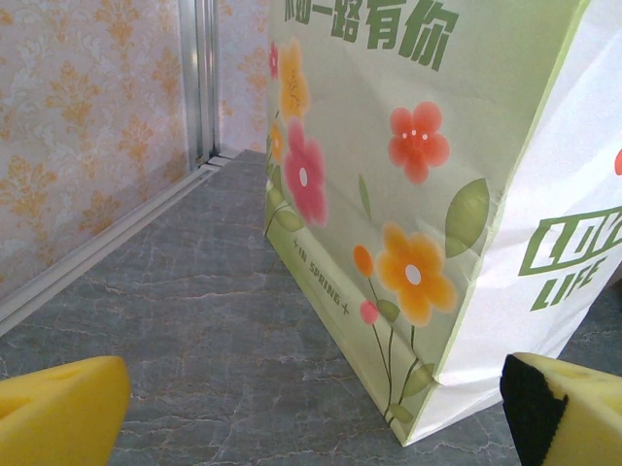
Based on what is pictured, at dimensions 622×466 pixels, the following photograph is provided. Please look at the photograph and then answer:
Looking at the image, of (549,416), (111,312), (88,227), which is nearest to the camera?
(549,416)

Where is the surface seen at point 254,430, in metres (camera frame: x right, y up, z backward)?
(-0.027, -0.101, -0.196)

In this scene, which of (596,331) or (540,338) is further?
(596,331)

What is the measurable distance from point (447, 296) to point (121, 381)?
0.114 metres

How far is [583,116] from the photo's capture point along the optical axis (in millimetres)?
110

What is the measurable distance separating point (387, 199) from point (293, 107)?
0.328ft

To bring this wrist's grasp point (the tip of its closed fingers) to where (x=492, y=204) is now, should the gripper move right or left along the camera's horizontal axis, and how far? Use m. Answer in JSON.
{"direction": "right", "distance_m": 0.058}

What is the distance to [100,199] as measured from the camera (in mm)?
399

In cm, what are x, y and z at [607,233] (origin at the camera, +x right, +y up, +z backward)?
(11.9, 0.0, -15.0)

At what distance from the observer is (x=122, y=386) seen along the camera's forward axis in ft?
0.307

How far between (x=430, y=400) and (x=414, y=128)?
120 millimetres

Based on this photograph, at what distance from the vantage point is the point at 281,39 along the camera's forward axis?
0.225 meters

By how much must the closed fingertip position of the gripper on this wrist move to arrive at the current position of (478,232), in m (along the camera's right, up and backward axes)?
(0.056, 0.035, -0.033)

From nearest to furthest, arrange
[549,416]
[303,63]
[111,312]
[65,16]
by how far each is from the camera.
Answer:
[549,416], [303,63], [111,312], [65,16]

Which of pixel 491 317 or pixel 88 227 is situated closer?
pixel 491 317

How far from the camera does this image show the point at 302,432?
198mm

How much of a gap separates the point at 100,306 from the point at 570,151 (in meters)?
0.272

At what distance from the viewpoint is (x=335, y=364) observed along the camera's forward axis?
0.235 metres

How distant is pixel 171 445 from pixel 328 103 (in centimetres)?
18.6

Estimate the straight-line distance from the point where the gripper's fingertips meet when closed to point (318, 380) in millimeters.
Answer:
141

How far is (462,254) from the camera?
0.443ft

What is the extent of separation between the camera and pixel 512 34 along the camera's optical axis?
0.336 feet

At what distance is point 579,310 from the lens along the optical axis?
7.53 inches

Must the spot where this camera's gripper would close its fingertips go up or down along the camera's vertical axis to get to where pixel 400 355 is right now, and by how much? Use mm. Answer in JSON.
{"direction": "down", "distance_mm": 24}

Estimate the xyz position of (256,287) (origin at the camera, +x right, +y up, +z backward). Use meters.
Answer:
(-0.038, -0.041, -0.287)

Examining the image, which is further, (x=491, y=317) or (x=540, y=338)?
(x=540, y=338)

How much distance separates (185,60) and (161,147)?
111mm
